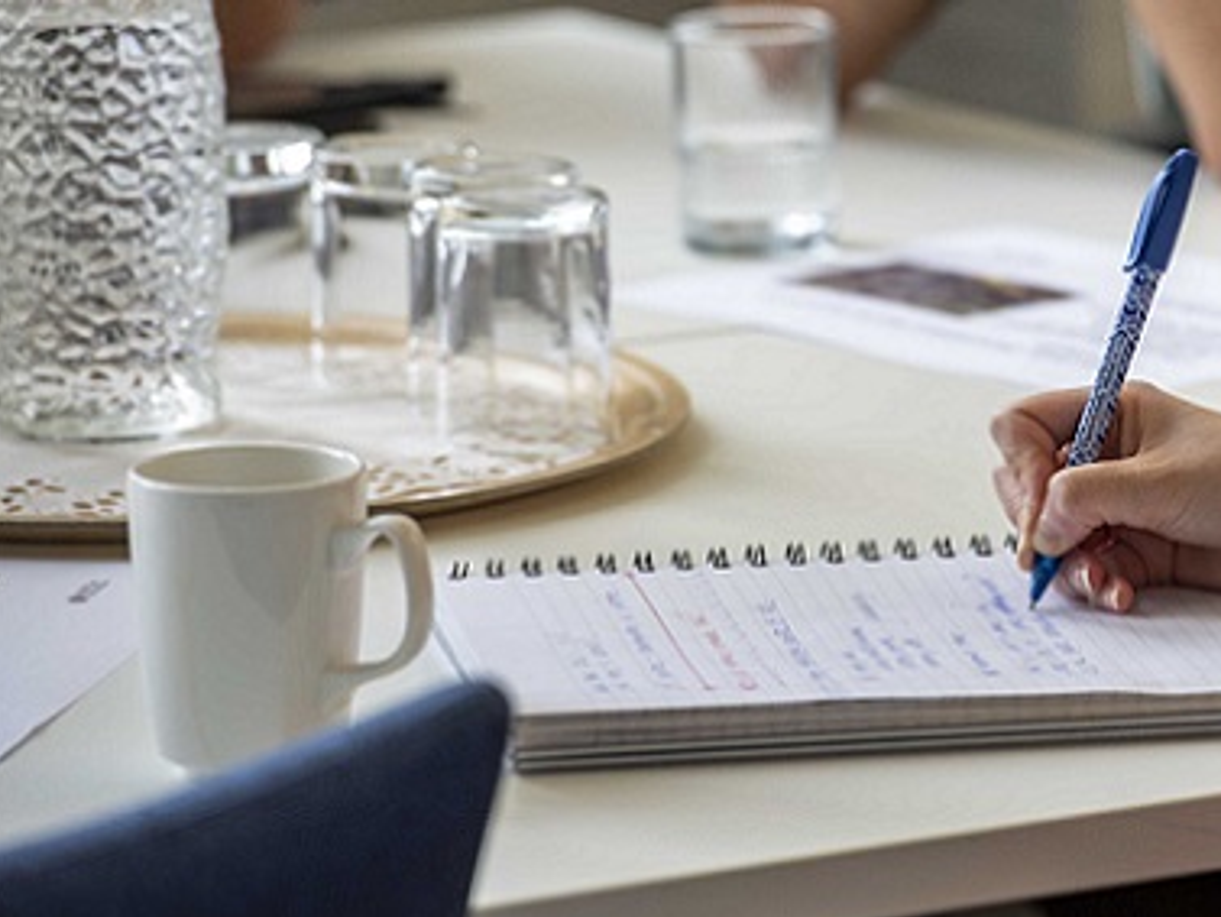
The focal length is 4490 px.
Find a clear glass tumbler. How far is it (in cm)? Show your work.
Location: (523, 319)
Edge pixels: (523, 455), (526, 186)
Size in the image = √((526 - 523)² + (455 - 186)²) = 269 px
True size ≈ 9.8 cm
Depth = focal length · true size / size in the image = 4490 · 9.8 / 269 = 163.6 cm
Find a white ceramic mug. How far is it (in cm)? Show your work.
Location: (260, 594)
Edge pixels: (231, 763), (283, 445)
Size in the image = √((283 - 231)² + (763 - 445)²) = 322 px
True size ≈ 9.2 cm
Depth = focal length · true size / size in the image = 4490 · 9.2 / 322 = 128.3 cm
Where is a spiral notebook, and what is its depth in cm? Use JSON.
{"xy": [885, 656], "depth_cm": 132.9}
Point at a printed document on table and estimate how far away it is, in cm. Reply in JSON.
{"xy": [976, 306], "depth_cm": 183.9}
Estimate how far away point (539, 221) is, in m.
1.613
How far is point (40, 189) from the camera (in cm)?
155.6
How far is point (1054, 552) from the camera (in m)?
1.397
